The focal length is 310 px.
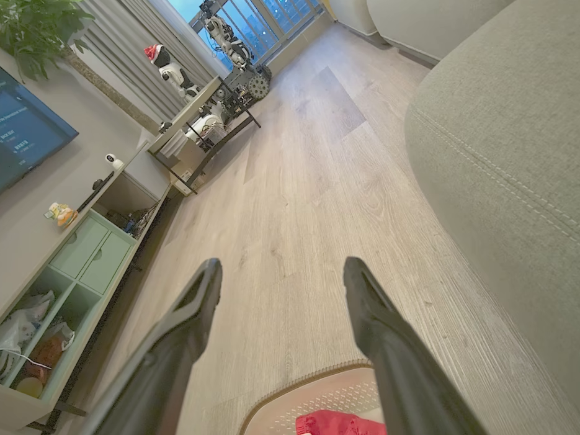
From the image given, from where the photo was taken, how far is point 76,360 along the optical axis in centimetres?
130.1

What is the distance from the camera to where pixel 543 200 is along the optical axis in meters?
0.225

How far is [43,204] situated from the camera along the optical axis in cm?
192.9

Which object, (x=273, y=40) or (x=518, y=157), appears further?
(x=273, y=40)

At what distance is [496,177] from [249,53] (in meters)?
3.442

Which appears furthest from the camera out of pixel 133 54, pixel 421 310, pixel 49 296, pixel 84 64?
pixel 133 54

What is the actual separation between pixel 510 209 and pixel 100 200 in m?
2.564

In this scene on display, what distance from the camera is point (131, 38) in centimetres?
324.5

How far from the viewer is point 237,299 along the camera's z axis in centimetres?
106.5

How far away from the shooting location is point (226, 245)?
4.633ft

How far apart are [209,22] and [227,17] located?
598mm

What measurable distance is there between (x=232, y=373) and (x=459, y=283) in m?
0.612

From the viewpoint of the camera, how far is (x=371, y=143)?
3.796 ft

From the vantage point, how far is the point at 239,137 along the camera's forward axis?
8.785 ft

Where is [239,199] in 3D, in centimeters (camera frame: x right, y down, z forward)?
(-27.5, -9.5, 169.1)

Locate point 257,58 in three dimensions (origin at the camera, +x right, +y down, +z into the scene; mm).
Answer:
(-387, -1883, 3673)

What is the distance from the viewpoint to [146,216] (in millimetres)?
2166

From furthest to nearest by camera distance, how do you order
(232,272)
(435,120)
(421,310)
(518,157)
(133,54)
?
(133,54) → (232,272) → (421,310) → (435,120) → (518,157)

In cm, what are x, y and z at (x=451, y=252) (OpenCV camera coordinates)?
(33.0, 7.3, 64.6)

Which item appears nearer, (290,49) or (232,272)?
(232,272)

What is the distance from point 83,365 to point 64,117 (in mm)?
1935

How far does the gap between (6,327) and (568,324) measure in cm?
170.4

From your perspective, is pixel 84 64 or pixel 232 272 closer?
pixel 232 272
